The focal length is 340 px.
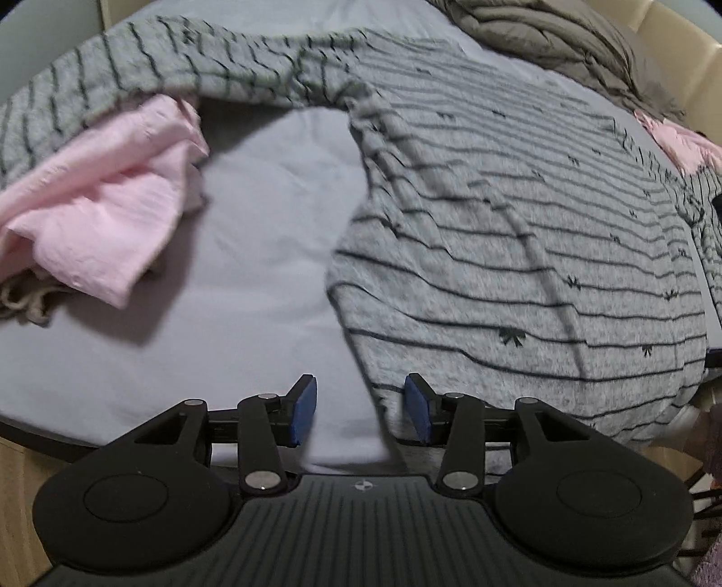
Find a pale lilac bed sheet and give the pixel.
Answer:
(253, 235)

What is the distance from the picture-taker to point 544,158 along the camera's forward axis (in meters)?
0.29

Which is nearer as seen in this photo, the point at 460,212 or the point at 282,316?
the point at 282,316

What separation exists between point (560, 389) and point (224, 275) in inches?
8.43

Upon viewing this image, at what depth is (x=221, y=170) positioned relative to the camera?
211mm

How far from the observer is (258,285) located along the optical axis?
0.18m

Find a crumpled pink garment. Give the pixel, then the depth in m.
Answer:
(104, 203), 0.143 m

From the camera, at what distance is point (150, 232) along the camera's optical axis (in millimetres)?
147

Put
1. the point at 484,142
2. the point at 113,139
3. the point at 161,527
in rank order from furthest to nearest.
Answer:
1. the point at 484,142
2. the point at 113,139
3. the point at 161,527

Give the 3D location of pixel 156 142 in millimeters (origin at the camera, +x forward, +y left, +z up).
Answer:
(145, 116, 87)

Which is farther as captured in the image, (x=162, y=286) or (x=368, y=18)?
(x=368, y=18)

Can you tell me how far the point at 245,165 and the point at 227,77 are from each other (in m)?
0.07

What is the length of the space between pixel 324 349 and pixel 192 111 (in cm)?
16.5

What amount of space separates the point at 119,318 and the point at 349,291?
141 millimetres

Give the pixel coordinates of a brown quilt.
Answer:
(563,40)

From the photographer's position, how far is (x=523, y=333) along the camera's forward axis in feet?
0.62

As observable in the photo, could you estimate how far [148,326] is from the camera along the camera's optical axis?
16.2 cm

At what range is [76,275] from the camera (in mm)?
122

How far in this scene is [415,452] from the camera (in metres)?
0.15

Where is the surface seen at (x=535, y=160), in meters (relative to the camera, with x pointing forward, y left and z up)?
(0.286, -0.171, 0.139)
